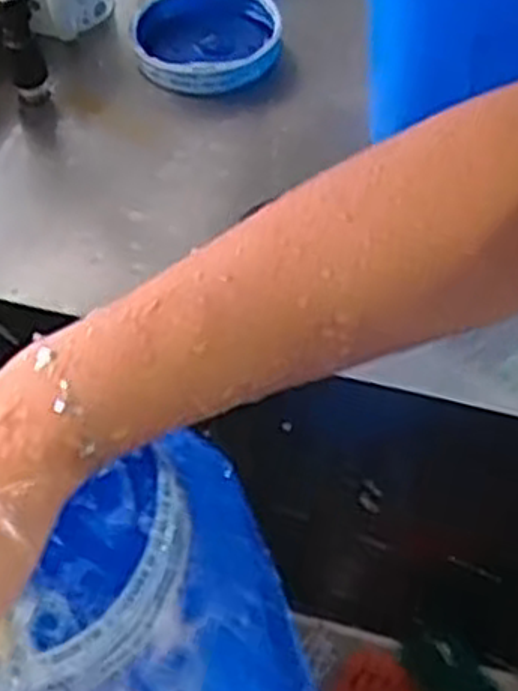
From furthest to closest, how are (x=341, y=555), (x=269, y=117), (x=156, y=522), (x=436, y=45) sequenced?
(x=341, y=555)
(x=269, y=117)
(x=436, y=45)
(x=156, y=522)

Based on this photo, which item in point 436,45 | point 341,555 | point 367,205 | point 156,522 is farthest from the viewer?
point 341,555

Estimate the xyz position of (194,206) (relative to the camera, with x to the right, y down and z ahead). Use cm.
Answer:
(-4.7, -10.1, 72.7)

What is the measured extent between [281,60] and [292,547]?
0.404 m

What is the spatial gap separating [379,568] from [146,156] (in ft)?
1.292

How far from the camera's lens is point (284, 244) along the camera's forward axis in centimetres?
35.0

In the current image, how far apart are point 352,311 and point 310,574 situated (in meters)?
0.576

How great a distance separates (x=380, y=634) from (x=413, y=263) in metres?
0.616

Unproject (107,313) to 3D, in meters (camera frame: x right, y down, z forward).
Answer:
(-0.053, -0.012, 0.356)

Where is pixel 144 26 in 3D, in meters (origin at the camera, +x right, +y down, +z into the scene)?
(-0.094, -0.263, 0.816)

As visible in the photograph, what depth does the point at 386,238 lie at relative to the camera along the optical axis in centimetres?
33.8

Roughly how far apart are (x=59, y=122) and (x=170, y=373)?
515 mm

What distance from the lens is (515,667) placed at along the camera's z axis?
2.869ft

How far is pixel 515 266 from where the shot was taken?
1.166ft

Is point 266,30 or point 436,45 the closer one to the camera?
point 436,45

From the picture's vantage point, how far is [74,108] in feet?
2.651

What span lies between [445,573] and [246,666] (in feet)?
1.622

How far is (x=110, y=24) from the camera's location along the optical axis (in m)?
0.871

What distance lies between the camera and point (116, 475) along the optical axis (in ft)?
1.306

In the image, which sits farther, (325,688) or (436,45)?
(325,688)

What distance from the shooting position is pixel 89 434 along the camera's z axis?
34.5cm

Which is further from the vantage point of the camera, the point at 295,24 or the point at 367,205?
the point at 295,24

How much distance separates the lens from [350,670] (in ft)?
2.716
